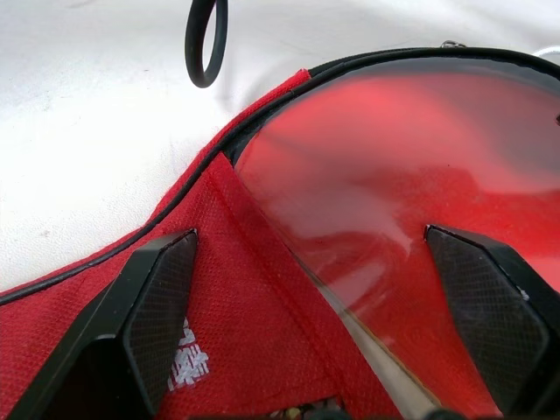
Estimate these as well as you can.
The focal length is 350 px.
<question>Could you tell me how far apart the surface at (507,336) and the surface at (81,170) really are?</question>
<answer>Roughly 13.0 centimeters in a straight line.</answer>
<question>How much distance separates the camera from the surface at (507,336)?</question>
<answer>Roughly 6.7 centimeters from the viewpoint.</answer>
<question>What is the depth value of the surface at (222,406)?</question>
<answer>The surface at (222,406) sits about 7.8 centimeters away.</answer>
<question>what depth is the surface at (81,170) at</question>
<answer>Its depth is about 11.9 centimeters.</answer>
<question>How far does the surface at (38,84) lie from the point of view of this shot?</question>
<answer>About 14.0 centimeters.</answer>
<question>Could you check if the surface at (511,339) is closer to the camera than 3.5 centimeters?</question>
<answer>no</answer>
